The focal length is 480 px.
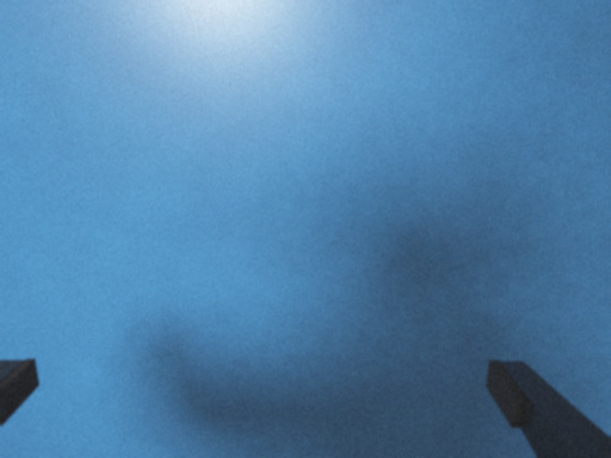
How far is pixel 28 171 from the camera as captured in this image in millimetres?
175

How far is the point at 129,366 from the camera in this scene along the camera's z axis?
0.651ft

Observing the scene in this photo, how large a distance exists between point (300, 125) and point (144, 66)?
57 millimetres

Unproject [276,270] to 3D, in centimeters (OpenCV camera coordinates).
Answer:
(-1.2, 1.6, 18.7)

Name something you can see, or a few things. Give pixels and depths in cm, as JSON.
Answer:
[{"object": "tray", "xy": [301, 223], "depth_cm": 18.2}]

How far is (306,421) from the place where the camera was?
20.7 cm

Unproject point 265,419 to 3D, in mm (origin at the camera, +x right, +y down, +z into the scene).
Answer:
(-17, 83, 207)

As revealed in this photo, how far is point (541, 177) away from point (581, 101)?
0.03 metres

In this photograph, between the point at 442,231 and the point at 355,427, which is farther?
the point at 355,427

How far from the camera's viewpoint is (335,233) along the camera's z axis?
0.18 m

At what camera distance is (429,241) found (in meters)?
0.18

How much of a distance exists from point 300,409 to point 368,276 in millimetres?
68

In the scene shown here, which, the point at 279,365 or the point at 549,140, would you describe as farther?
the point at 279,365

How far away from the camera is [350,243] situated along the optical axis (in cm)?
18.5

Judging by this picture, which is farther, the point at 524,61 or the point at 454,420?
the point at 454,420

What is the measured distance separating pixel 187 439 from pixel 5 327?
8.9 cm

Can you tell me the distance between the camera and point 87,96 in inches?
6.60

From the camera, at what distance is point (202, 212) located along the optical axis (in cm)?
18.0
